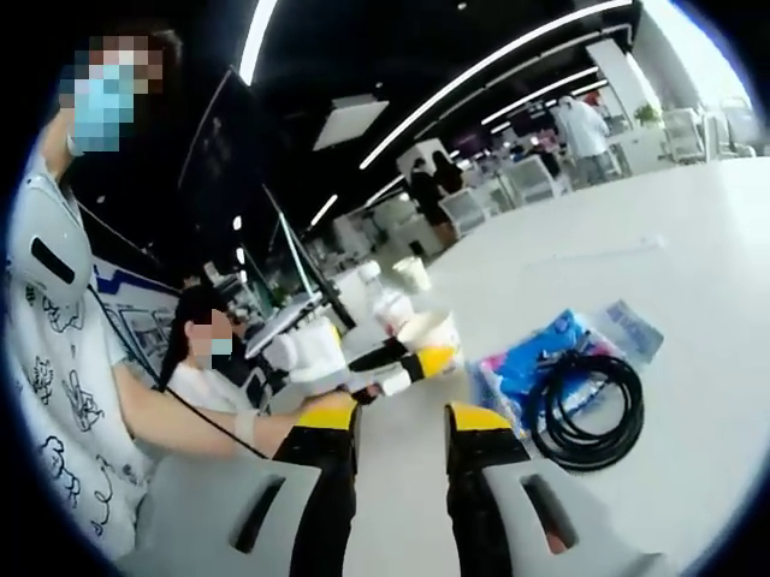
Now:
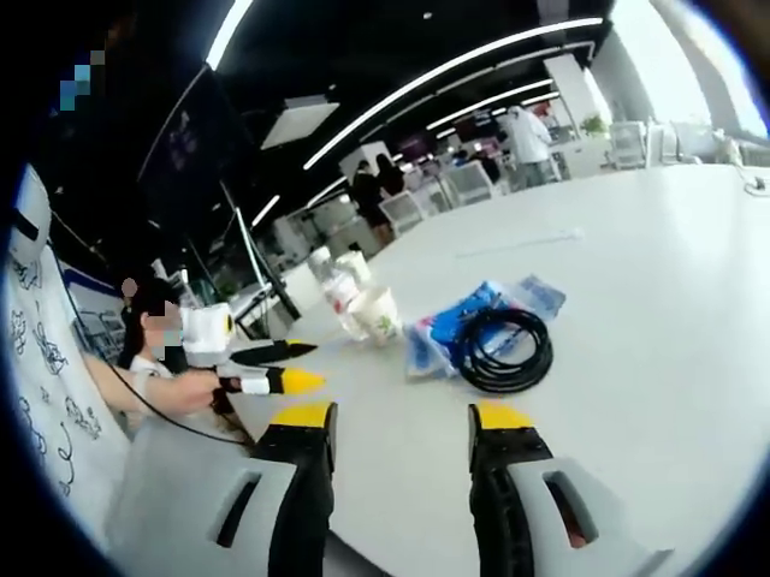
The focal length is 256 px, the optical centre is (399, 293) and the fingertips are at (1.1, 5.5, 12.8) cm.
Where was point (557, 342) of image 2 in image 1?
[649, 402]
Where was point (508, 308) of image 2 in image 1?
[596, 353]
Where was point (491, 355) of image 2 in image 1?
[571, 415]
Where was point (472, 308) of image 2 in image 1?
[552, 347]
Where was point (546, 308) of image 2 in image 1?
[639, 350]
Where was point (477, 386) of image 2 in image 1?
[549, 458]
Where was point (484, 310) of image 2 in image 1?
[568, 355]
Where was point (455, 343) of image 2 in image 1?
[529, 395]
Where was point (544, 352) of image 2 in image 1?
[634, 420]
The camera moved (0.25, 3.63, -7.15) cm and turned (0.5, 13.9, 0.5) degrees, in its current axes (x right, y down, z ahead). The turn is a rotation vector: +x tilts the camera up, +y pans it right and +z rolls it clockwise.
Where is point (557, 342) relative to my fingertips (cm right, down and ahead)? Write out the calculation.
Match in image 1: (649, 402)
Lens distortion: too large to triangulate
Depth by eye ≈ 24.3 cm
Right of the camera ≈ 17.6 cm
Down from the camera ≈ 5.5 cm
From the fingertips = (right, down, depth) - fingertips = (17.6, 5.5, 24.3) - (1.1, 5.5, 12.8) = (16.5, 0.0, 11.5) cm
Between the fingers? no
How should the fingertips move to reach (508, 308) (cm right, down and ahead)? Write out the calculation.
Match in image 1: (596, 353)
Lens distortion: too large to triangulate
Depth by eye ≈ 28.8 cm
Right of the camera ≈ 13.1 cm
Down from the camera ≈ 1.8 cm
From the fingertips = (right, down, depth) - fingertips = (13.1, 1.8, 28.8) - (1.1, 5.5, 12.8) = (12.0, -3.7, 16.0) cm
Between the fingers? no
